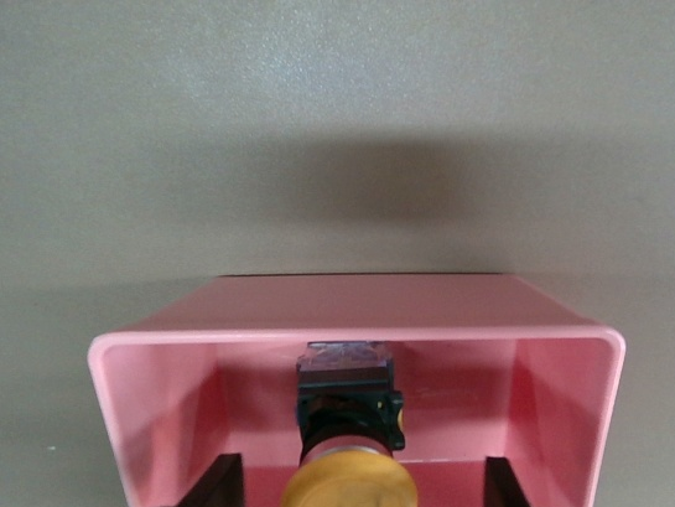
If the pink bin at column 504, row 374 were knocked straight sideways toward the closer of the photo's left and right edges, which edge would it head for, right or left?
right
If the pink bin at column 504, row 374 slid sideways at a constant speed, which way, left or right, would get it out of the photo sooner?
right
